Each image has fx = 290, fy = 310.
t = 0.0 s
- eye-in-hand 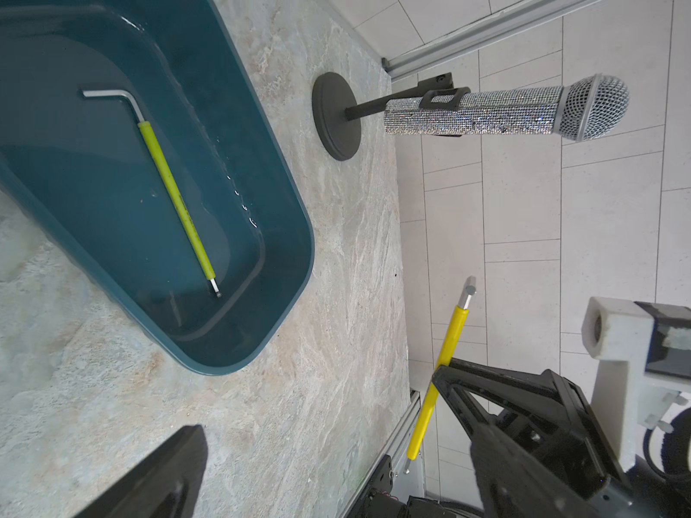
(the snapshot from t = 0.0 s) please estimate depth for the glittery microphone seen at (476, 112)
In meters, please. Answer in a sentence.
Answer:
That's 0.304m.
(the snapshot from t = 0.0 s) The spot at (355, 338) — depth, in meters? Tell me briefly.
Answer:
About 0.477m from the camera.
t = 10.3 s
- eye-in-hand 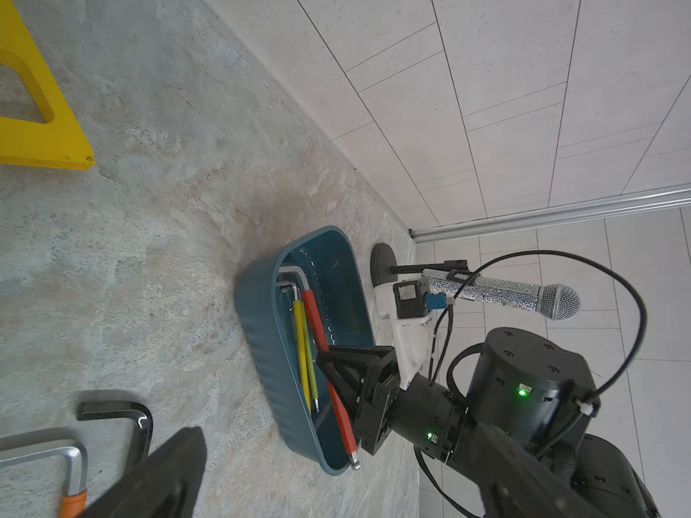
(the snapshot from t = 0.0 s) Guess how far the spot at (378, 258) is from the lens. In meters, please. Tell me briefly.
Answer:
0.561m, roughly.
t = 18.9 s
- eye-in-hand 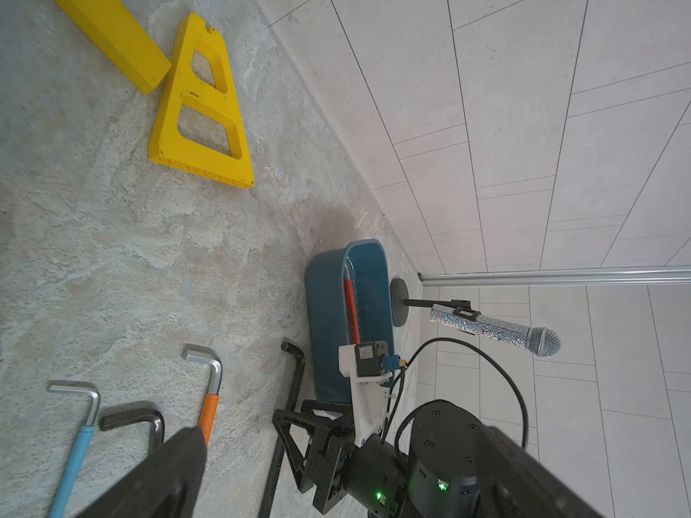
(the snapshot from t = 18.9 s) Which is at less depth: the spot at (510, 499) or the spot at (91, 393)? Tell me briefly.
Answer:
Going with the spot at (510, 499).
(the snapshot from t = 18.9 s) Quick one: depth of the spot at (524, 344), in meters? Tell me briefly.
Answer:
About 0.516m.
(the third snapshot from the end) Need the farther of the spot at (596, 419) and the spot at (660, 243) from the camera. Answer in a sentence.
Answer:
That would be the spot at (660, 243).
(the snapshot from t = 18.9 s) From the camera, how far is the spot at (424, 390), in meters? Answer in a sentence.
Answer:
It's about 0.851m away.
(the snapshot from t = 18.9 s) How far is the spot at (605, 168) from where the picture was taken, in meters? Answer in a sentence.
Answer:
I'd estimate 0.493m.
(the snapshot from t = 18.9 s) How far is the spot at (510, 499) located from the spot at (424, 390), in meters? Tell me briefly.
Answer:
About 0.861m apart.
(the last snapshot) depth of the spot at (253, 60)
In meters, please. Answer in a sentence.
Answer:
I'd estimate 0.328m.
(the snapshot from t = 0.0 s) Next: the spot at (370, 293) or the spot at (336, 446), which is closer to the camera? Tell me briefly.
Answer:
The spot at (336, 446).
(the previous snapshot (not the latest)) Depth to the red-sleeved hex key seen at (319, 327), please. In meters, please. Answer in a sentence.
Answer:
Its depth is about 0.356m.
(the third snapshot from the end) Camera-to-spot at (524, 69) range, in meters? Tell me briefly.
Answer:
Around 0.550m.
